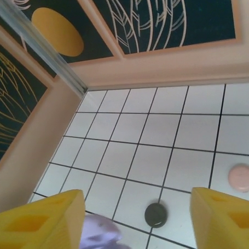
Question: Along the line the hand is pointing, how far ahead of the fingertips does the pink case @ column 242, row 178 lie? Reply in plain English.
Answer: Approximately 25.7 centimetres.

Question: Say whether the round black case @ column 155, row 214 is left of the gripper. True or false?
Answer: false

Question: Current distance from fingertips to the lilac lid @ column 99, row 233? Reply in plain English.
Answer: Something like 6.0 centimetres.

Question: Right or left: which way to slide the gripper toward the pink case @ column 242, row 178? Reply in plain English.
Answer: I'm going with right.

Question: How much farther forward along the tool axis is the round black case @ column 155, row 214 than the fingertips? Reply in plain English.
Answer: Close to 24.3 centimetres.

